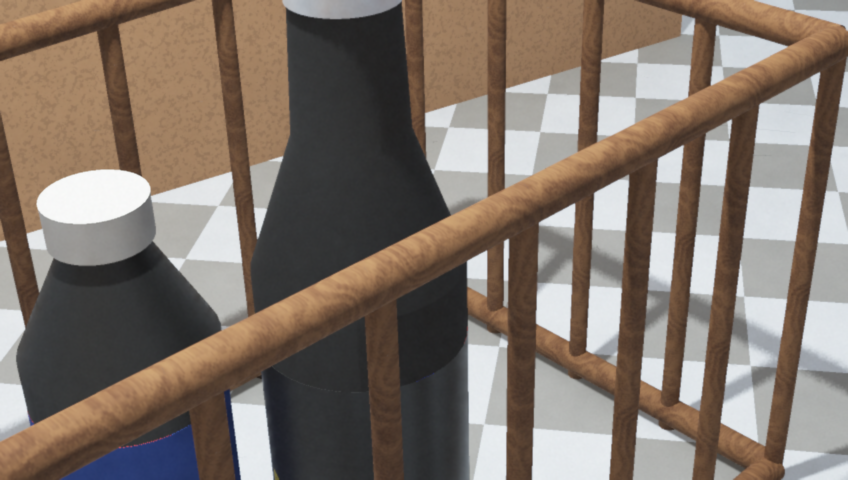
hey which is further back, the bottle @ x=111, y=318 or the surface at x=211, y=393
The bottle @ x=111, y=318.
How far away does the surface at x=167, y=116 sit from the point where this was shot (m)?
0.66 metres.
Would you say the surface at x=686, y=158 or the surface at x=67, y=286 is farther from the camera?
The surface at x=686, y=158.
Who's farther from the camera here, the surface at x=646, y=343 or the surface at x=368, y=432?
The surface at x=646, y=343.
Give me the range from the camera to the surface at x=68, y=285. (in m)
0.34 metres.
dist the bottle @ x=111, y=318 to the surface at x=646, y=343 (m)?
0.28 metres.
